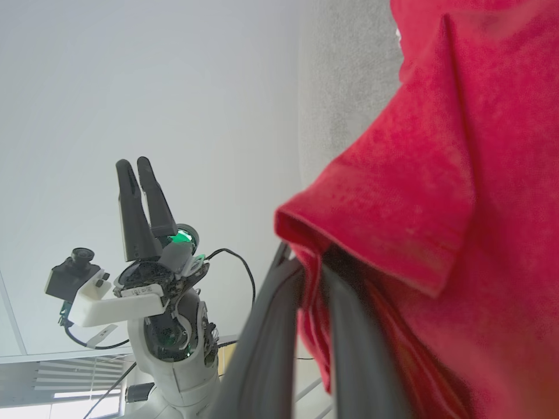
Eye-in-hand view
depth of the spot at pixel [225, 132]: 0.707 m.
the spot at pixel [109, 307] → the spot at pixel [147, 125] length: 0.548 m.
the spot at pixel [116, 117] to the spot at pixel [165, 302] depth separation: 0.422 m.
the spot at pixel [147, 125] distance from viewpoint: 0.692 m.
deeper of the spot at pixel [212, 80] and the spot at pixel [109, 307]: The spot at pixel [212, 80].
